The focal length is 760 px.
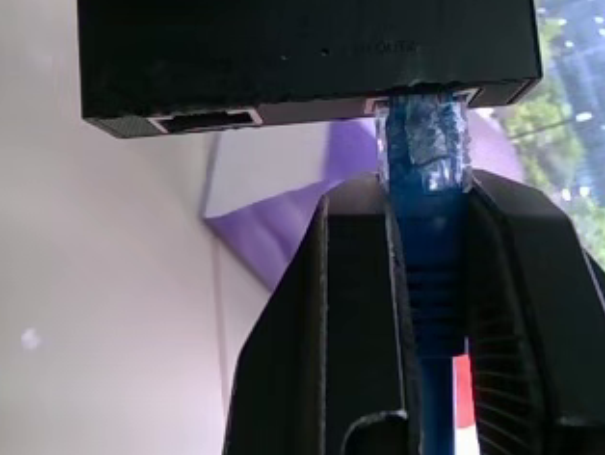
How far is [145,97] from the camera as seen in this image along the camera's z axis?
0.09m

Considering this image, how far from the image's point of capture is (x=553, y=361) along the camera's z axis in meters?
0.07

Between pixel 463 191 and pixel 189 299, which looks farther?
pixel 189 299

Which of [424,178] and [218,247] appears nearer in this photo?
[424,178]

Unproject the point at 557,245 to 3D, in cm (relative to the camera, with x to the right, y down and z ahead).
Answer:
(2.6, 0.2, 7.8)

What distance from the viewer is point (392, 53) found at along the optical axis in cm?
9.0

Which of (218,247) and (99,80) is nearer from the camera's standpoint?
(99,80)

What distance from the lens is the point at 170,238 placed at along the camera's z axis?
1.010 ft

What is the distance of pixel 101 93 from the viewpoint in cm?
8.9

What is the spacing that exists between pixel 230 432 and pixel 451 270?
3.8 centimetres

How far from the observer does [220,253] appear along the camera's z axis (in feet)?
1.12

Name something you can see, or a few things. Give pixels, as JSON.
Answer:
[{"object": "blue Ethernet cable", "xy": [426, 193]}]

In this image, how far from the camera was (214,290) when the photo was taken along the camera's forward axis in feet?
1.08

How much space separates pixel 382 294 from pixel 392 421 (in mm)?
14

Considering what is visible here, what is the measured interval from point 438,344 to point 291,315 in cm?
2.4

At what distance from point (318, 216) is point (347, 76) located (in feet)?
0.06

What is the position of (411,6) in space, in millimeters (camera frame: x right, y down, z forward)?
(13, -27, 90)

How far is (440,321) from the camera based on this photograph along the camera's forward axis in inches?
3.58
